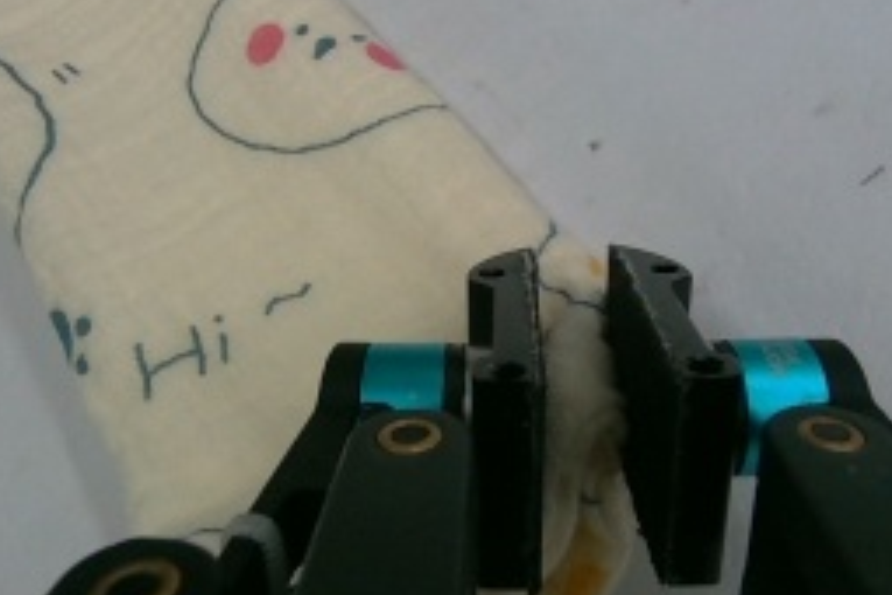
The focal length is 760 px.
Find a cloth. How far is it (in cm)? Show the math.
Pixel: (253, 197)
Edges: (58, 331), (471, 133)
Span in pixels = √((471 - 58)² + (331 - 133)²) = 458 px
Real span ≈ 7.8 cm
Distance from the camera = focal length × real span / span in pixels = 760 × 7.8 / 458 = 12.9 cm
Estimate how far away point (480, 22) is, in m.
0.149
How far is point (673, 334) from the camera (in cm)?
7.9
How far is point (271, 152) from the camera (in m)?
0.130
